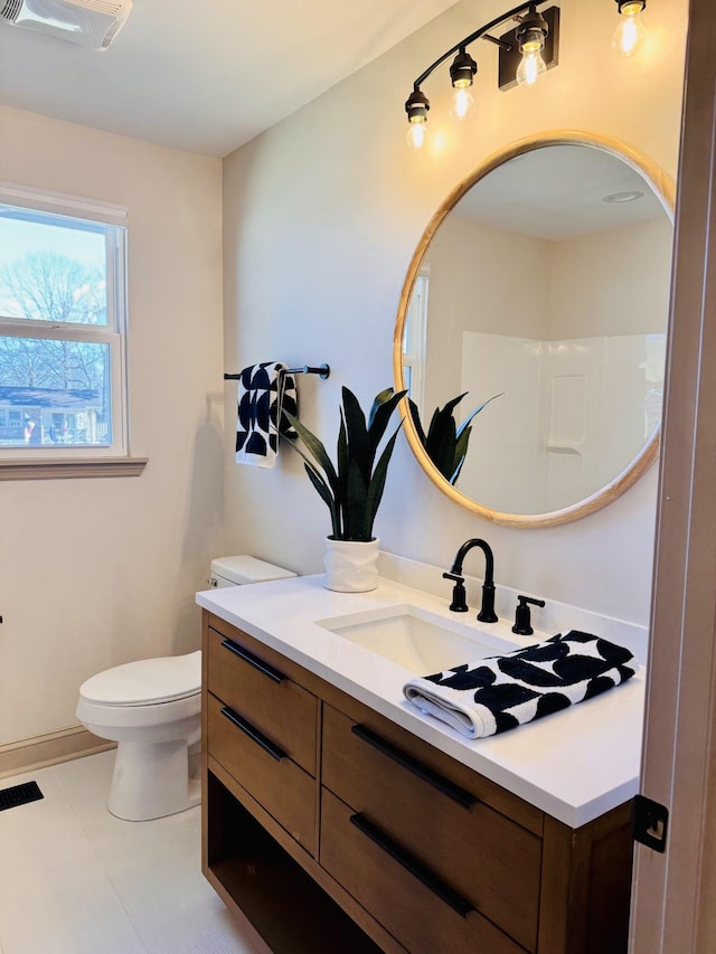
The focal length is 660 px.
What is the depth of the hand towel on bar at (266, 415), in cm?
248.4
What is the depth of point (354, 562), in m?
1.93
